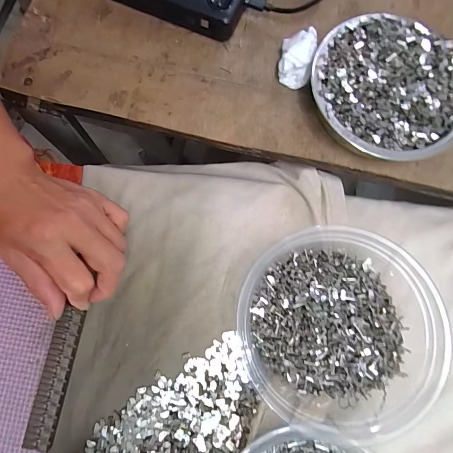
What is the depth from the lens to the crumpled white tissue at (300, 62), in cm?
25.8
